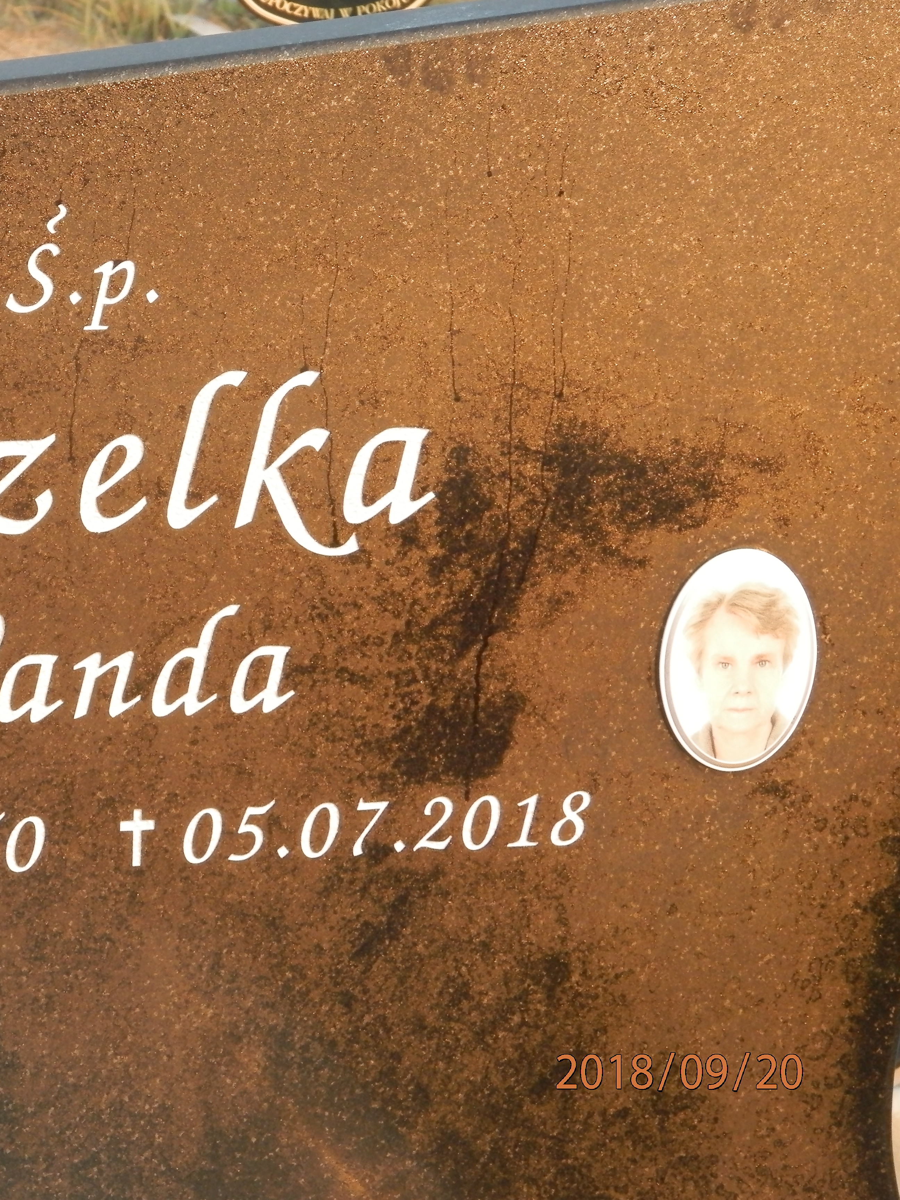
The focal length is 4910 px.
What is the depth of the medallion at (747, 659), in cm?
320.1
